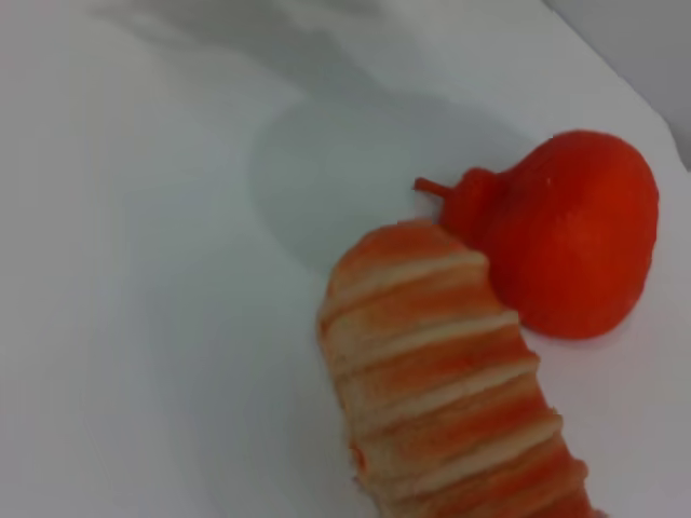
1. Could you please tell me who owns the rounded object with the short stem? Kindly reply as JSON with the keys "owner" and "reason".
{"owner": null, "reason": "The photo does not show who owns the object, so I can't tell."}
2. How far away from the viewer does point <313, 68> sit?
It's about 0.319 m away.
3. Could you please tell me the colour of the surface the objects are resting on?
White or pale grey
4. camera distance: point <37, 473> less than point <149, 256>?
yes
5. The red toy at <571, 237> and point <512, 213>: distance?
Around 0.023 m, point to point.
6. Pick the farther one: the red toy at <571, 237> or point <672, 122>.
Point <672, 122> sits farther back.
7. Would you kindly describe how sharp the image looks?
Rather soft and blurry
